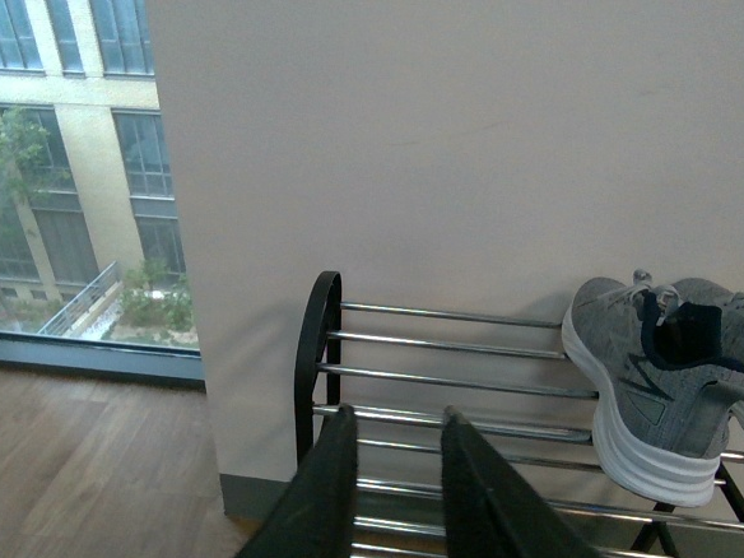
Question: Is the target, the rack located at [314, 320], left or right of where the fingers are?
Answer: left

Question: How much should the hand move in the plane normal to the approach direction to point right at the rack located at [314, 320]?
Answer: left 1.5 inches, then down 6.5 inches

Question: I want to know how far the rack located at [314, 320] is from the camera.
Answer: about 17.9 inches

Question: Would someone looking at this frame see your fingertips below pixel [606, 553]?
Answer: no

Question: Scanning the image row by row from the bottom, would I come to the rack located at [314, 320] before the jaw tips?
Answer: no

